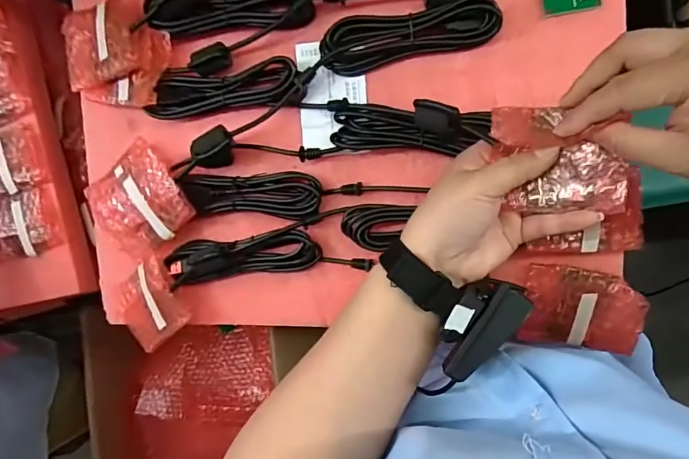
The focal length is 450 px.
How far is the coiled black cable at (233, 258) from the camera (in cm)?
39.4
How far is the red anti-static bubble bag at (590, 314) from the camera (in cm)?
37.7
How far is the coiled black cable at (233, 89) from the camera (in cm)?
39.3
